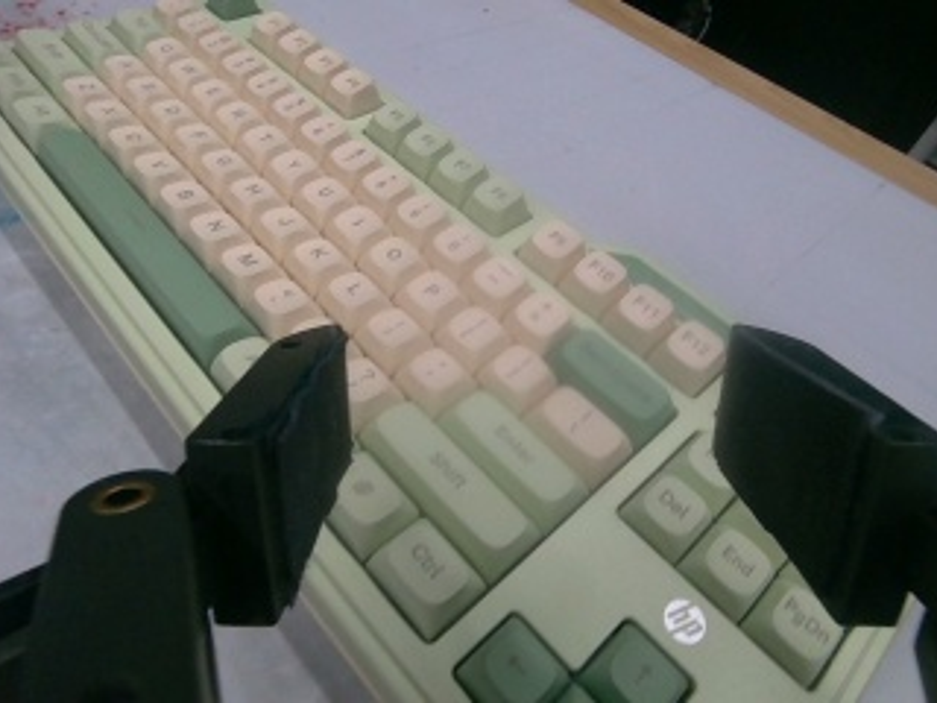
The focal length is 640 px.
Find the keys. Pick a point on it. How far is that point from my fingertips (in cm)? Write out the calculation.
Where the fingertips would meet: pixel (535, 388), depth ≈ 11.2 cm
Keys: pixel (496, 440), depth ≈ 16.5 cm
Ahead = object depth − fingertip depth = 16.5 − 11.2 = 5.3 cm
Right of the fingertips ≈ -0.6 cm
Down from the fingertips ≈ 1.7 cm
Distance = √(ahead² + right² + down²) = √(5.3² + (-0.6)² + 1.7²) = 5.6 cm
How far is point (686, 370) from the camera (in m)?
0.19
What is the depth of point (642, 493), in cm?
16.4
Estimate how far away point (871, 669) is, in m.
0.15
